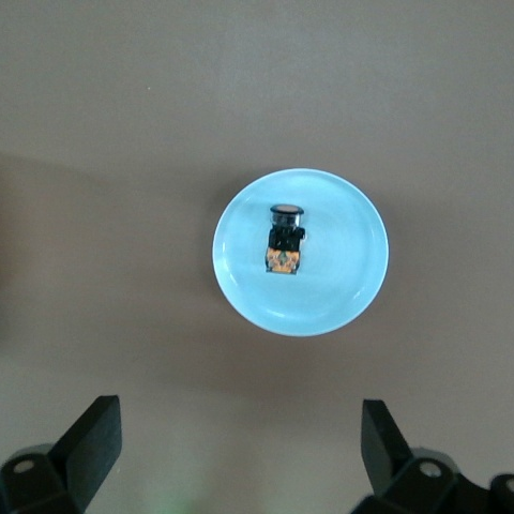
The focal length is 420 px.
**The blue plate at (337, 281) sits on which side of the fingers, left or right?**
Relative to the gripper, the blue plate at (337, 281) is on the right.

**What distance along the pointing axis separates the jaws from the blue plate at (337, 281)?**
Only counting the approach direction, the blue plate at (337, 281) is forward of the fingertip plane by 29.7 centimeters.

